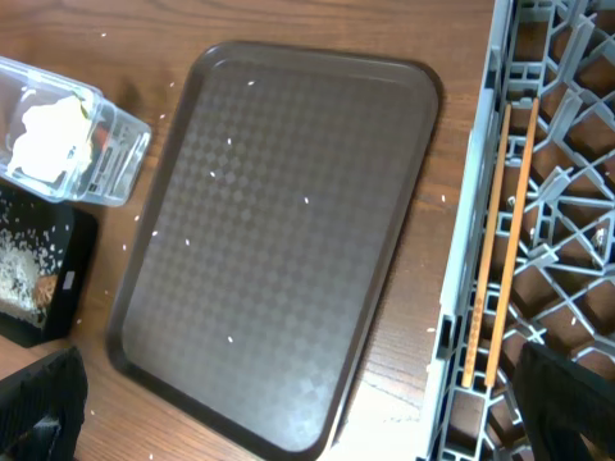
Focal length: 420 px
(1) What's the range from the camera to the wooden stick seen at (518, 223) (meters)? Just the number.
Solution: 0.337
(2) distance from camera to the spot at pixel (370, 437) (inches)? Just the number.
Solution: 14.9
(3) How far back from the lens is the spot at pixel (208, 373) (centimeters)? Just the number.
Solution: 44.8
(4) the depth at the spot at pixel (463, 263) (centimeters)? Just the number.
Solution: 28.1
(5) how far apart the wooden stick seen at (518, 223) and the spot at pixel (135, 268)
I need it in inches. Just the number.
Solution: 16.5
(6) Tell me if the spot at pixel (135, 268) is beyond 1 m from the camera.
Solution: Nope.
